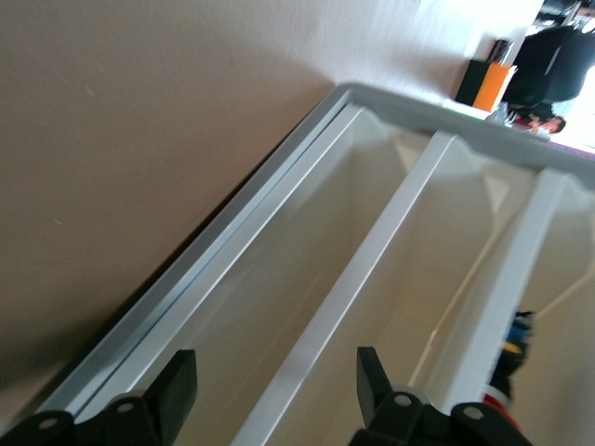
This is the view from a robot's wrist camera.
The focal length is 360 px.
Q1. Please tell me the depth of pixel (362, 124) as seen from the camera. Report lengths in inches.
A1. Close to 10.1 in.

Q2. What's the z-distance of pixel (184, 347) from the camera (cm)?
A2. It's roughly 19.2 cm from the lens.

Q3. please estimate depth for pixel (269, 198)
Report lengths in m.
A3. The depth is 0.214 m.

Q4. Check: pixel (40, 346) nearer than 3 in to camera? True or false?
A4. False

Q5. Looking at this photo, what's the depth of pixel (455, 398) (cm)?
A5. The camera is 14.8 cm from pixel (455, 398).

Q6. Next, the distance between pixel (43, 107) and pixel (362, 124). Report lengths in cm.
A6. About 19.3 cm apart.

